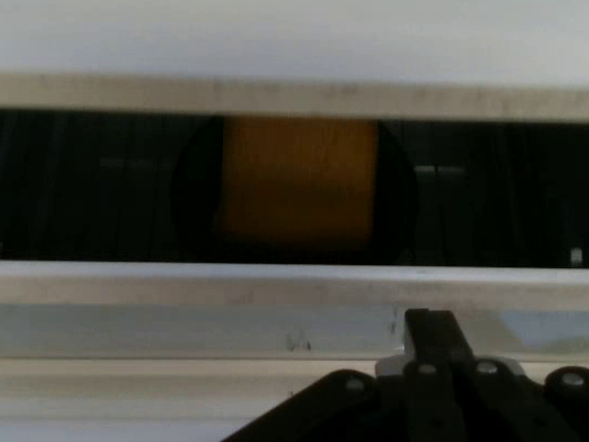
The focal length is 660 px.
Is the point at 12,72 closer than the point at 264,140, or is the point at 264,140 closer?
the point at 12,72

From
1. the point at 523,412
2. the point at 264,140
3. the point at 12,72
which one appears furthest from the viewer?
the point at 264,140

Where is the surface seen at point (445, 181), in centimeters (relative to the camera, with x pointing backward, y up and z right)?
(-51.1, 3.0, 11.7)

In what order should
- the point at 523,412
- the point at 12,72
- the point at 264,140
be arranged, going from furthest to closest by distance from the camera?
the point at 264,140 → the point at 12,72 → the point at 523,412

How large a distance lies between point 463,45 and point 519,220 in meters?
0.296

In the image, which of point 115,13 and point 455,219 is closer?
point 115,13

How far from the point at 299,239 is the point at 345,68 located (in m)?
0.235

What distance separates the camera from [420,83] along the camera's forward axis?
203mm

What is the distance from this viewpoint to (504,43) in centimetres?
21.1

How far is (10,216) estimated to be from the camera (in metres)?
0.449

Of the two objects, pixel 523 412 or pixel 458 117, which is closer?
pixel 523 412

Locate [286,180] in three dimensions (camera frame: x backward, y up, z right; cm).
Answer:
(-42.4, 2.6, -0.5)

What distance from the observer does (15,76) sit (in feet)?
0.661

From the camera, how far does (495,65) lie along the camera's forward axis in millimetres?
206

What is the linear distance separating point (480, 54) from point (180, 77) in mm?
93

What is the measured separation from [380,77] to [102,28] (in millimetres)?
87

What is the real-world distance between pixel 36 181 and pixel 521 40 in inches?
14.42

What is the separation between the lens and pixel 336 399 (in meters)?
0.126

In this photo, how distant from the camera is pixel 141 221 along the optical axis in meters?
0.482

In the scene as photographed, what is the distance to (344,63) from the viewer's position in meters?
0.205

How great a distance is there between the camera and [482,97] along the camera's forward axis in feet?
0.681

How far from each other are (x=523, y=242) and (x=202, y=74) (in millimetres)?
337

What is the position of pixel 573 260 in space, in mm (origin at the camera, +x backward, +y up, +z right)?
(-409, -24, 172)
